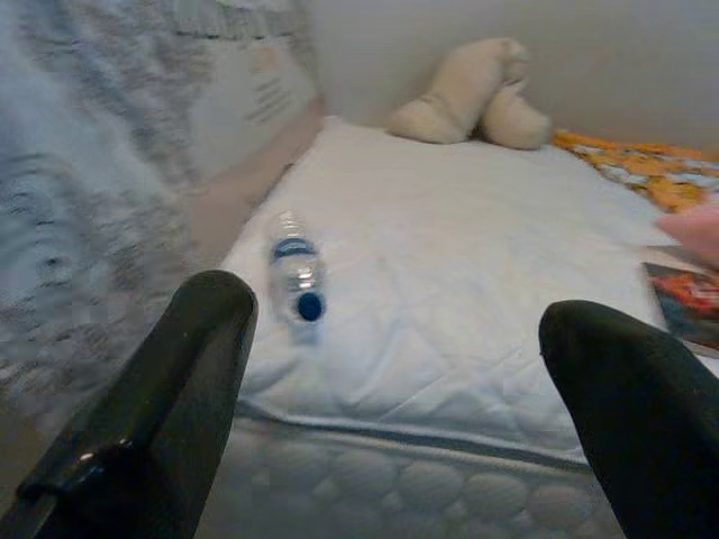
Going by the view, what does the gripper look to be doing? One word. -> Grasping
what depth is the point at column 162, row 58 at
Give it in millimetres. -> roughly 543 mm
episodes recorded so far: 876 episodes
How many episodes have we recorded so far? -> 876 episodes
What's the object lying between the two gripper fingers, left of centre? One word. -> Bottle
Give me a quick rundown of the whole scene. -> Two dark gripper fingers reach in over a white quilted mattress with a clear plastic bottle lying on it. A beige, plush-looking item sits at the back against a pale wall, and there's an orange patterned cloth, something pink and a dark flat item with red on it along the right. Grey and white patterned fabric fills the left side.
is the camera less than 30 mm away from the point at column 646, row 357
(yes/no) -> no
quick check: the point at column 52, row 149 or the bottle near column 294, row 275 closer to cam? -> the point at column 52, row 149
What is the distance between the point at column 144, row 61 and the bottle near column 294, row 275, measured point to point in millimetres? -> roughly 295 mm
